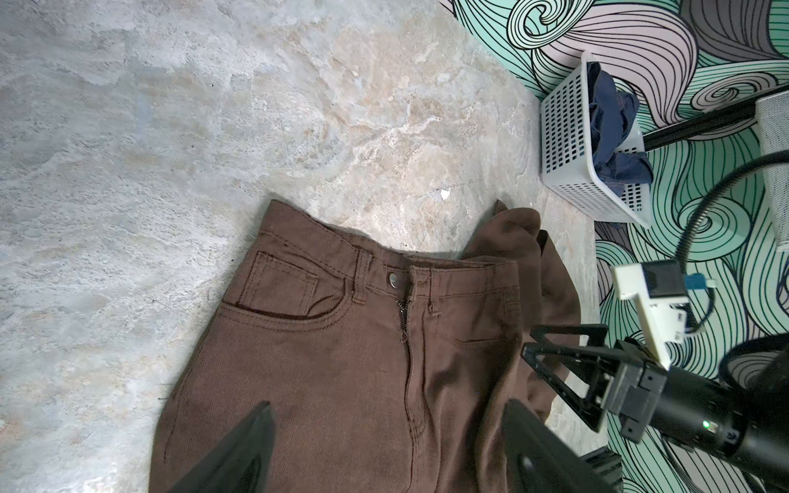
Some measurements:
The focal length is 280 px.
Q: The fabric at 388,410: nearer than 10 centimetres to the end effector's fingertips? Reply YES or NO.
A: NO
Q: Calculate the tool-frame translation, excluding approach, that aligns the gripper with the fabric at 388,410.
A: 0.3 centimetres to the right, then 16.6 centimetres down
